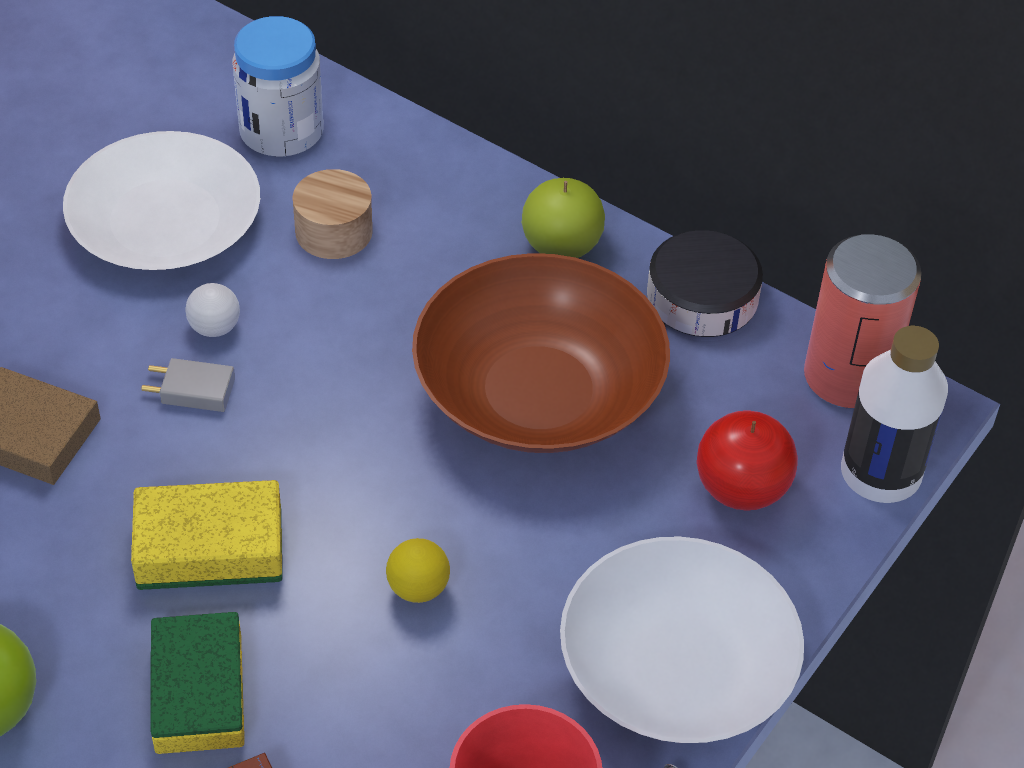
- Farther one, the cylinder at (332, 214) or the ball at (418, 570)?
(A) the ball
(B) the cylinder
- B
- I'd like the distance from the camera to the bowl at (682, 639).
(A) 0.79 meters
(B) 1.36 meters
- B
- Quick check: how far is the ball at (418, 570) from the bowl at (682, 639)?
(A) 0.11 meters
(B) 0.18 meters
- B
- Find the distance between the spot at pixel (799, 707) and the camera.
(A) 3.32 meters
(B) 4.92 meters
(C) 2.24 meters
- C
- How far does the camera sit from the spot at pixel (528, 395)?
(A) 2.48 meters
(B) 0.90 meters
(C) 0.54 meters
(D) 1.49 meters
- D
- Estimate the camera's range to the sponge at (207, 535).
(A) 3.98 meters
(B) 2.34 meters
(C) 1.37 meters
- C
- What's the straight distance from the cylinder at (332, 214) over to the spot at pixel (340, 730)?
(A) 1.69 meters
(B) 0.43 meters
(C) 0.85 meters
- B
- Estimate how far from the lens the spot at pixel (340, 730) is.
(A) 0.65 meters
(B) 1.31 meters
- B
